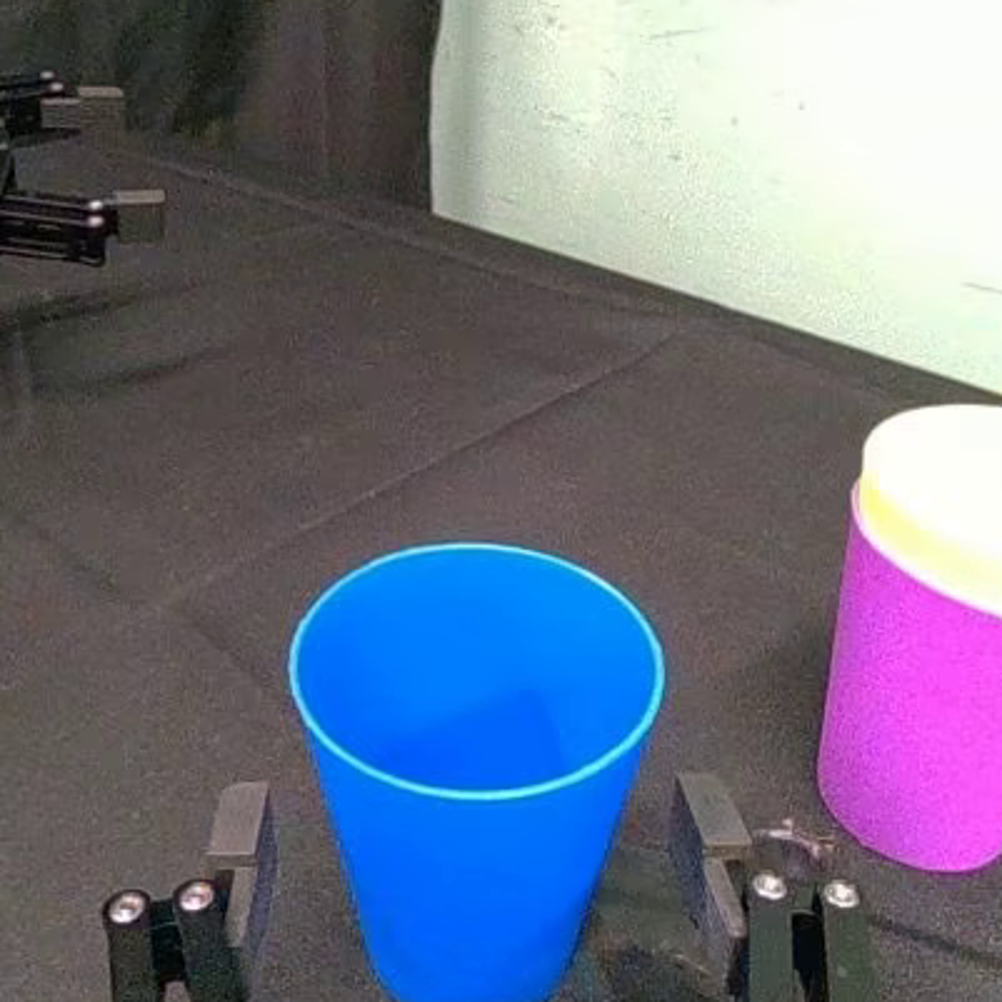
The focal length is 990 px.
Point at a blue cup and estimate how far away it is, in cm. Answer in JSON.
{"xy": [481, 688], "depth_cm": 21.1}
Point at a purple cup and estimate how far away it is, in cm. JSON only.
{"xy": [963, 708], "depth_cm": 19.1}
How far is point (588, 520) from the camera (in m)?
0.35
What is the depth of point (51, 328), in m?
0.49
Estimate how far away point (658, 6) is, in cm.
75.8
